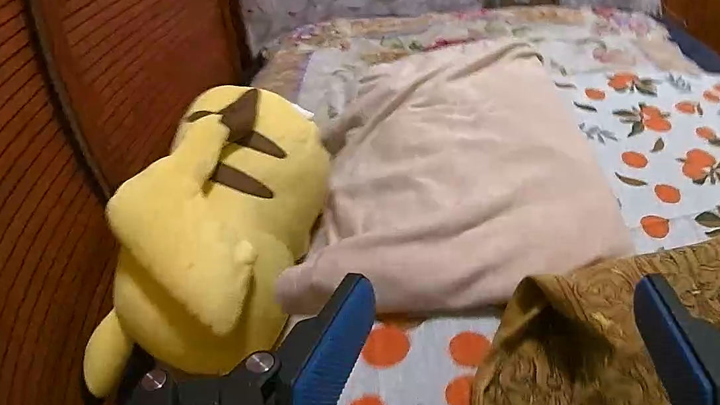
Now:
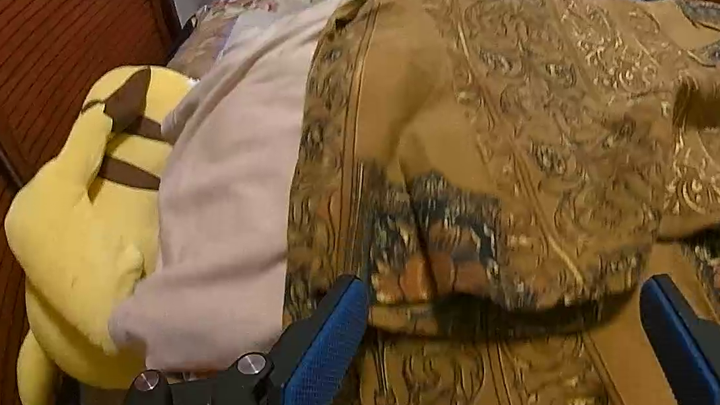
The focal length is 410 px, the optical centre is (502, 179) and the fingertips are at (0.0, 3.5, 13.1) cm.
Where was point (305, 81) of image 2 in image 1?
[463, 108]
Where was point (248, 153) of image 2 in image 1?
[422, 156]
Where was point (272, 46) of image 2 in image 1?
[427, 78]
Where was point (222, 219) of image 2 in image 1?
[406, 201]
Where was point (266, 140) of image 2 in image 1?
[436, 148]
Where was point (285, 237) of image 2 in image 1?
[472, 215]
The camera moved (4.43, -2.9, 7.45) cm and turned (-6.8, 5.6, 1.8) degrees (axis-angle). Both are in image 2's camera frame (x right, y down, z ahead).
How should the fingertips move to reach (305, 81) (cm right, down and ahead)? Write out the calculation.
In image 1: (463, 108)
Lens distortion: too large to triangulate
Depth ≈ 18.5 cm
Right of the camera ≈ -9.9 cm
Down from the camera ≈ -4.9 cm
From the fingertips = (right, down, depth) − fingertips = (-9.9, -4.9, 18.5) − (0.0, 3.5, 13.1) = (-9.9, -8.4, 5.4) cm
If I closed now, would that point be between the fingertips? no
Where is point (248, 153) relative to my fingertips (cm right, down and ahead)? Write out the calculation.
In image 1: (422, 156)
Lens distortion: too large to triangulate
Depth ≈ 16.2 cm
Right of the camera ≈ -11.7 cm
Down from the camera ≈ -1.2 cm
From the fingertips = (right, down, depth) − fingertips = (-11.7, -1.2, 16.2) − (0.0, 3.5, 13.1) = (-11.7, -4.7, 3.1) cm
If I closed now, would that point be between the fingertips? no
